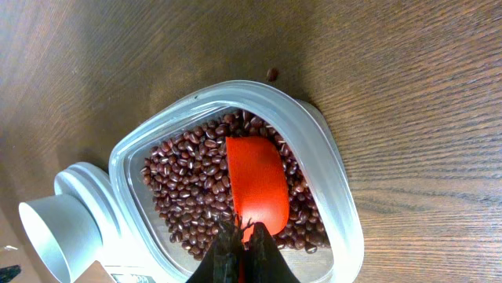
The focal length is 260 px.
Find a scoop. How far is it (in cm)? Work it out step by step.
Pixel: (255, 163)
Endpoints: (232, 188), (286, 181)
Size in pixels = sqrt((286 - 232)^2 + (188 - 181)^2) = 54 px
True size: about 2.9 cm
Depth = focal length * true size / size in pixels = 260 * 2.9 / 54 = 14.0 cm
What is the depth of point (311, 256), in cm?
14.5
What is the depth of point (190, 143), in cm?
16.9
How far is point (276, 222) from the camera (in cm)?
13.2
